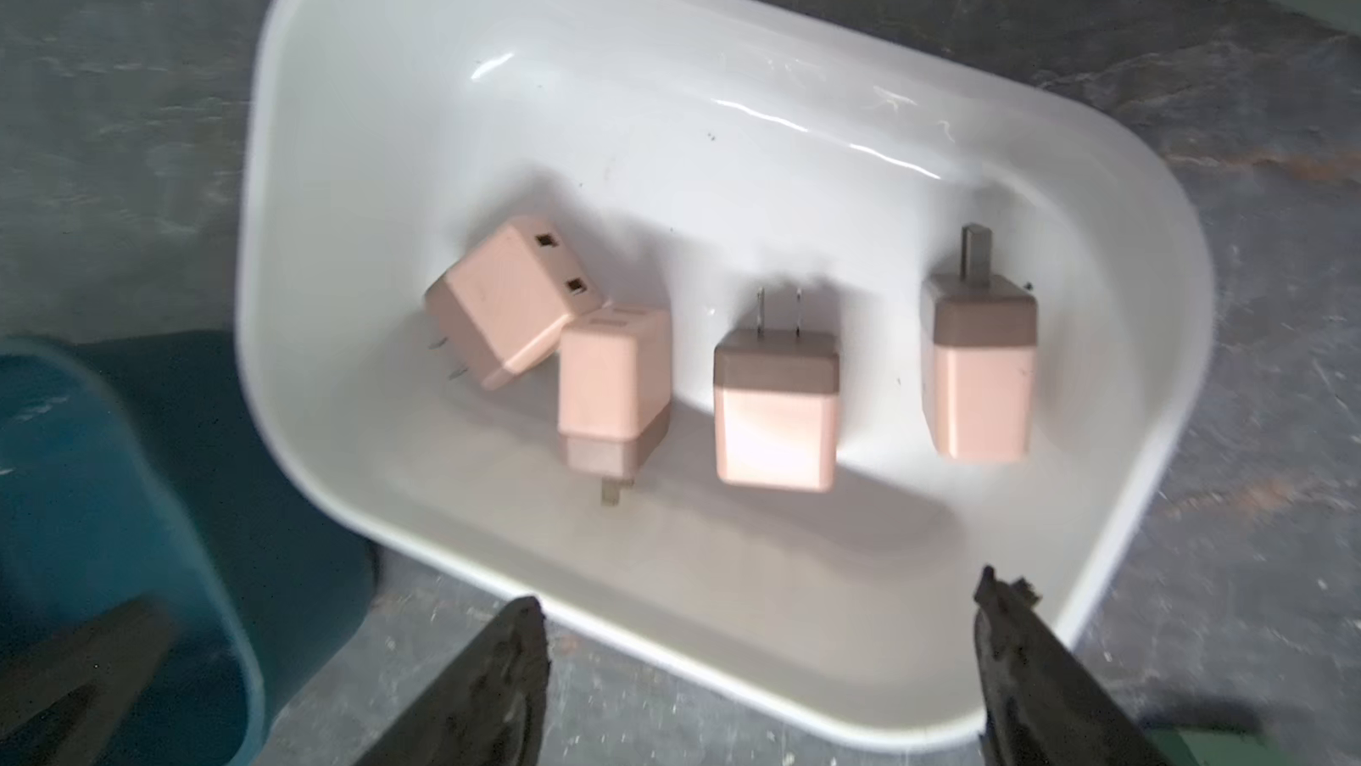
If this image were split down the middle into two tiles, which tile would lack the mint green plug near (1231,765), right or left?
1) right 2) left
2
Is the part of the dark teal rounded plastic tub near (123,493) lost if only the right half of the frame is kept?
1) no 2) yes
2
